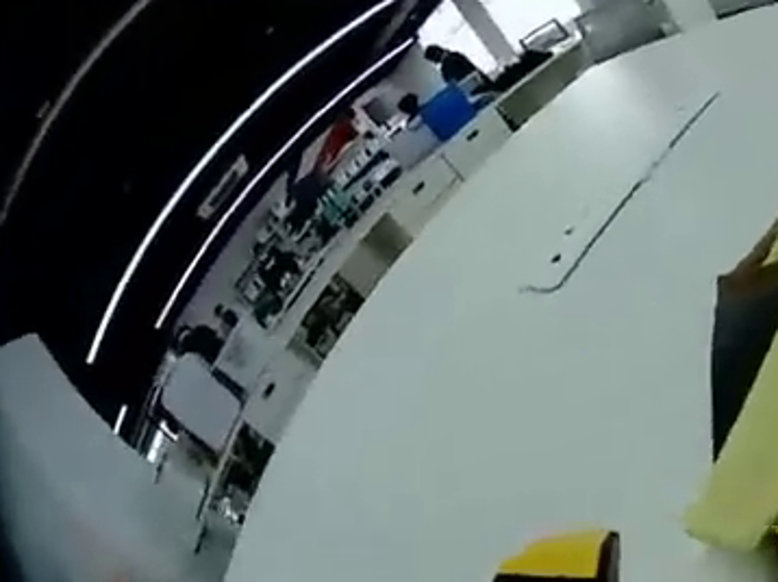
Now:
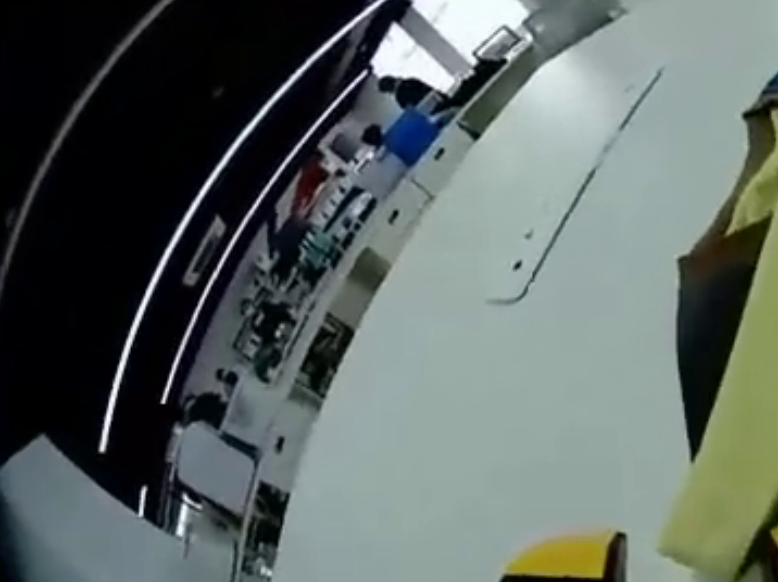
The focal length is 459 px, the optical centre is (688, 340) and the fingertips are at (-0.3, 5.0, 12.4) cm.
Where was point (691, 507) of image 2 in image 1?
[711, 498]
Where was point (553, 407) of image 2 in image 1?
[579, 396]
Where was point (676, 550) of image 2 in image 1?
[697, 531]
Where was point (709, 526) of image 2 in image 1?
[727, 516]
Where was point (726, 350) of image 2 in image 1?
[757, 364]
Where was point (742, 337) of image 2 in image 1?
[772, 355]
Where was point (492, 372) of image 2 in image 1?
[518, 356]
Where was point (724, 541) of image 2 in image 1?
[739, 530]
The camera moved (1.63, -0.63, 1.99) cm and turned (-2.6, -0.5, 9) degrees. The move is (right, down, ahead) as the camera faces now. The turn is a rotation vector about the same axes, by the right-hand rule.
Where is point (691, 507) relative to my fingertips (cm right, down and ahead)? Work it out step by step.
Same point in image 1: (711, 498)
Lens distortion: small
Corrected for the turn = (711, 498) rotated by (2.6, 0.5, -9) degrees = (737, 469)
Shift in x = 737 - 691 = 46 px
Pixels from centre = 737 - 688 = 49 px
Depth = (focal length · move right - pixels from centre · move ahead) / shift = (459 · 1.63 - 49 · 1.99) / 46 = (748.17 - 97.51) / 46 = 650.66 / 46 = 14.1 cm
Right of the camera ≈ 0.1 cm
Down from the camera ≈ 5.4 cm
Offset = (right, down, depth) - fingertips = (0.1, 5.4, 14.1) - (-0.3, 5.0, 12.4) = (0.4, 0.4, 1.7) cm
Is that point where the fingertips would close? no
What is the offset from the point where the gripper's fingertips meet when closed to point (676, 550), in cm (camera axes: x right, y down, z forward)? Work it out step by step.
Same point in image 1: (697, 531)
Lens distortion: significant, but it mostly cancels in the depth
Corrected for the turn = (697, 531) rotated by (2.6, 0.5, -9) degrees = (728, 503)
Shift in x = 728 - 676 = 52 px
Pixels from centre = 728 - 688 = 40 px
Depth = (focal length · move right - pixels from centre · move ahead) / shift = (459 · 1.63 - 40 · 1.99) / 52 = (748.17 - 79.6) / 52 = 668.57 / 52 = 12.9 cm
Right of the camera ≈ -0.4 cm
Down from the camera ≈ 6.3 cm
Offset = (right, down, depth) - fingertips = (-0.4, 6.3, 12.9) - (-0.3, 5.0, 12.4) = (-0.1, 1.3, 0.5) cm
Is that point where the fingertips would close? maybe
